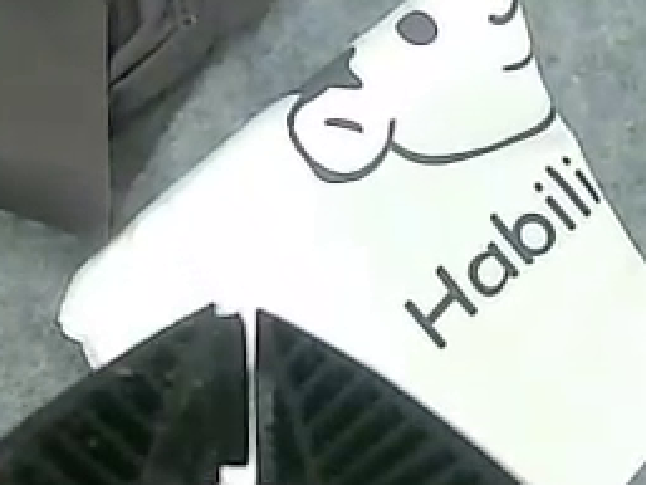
Q1. i need the depth for the folded white shirt seen at (483,285)
(Unit: cm)
A1. 32.0 cm.

Q2. I'd like the distance from the camera to pixel (99,476). (Unit: cm)
A2. 10.6 cm.

Q3. Distance of pixel (1,330) from the lens, in cm?
A3. 28.5 cm.

Q4. How far back from the lens is pixel (285,51), in cm?
A4. 30.2 cm.

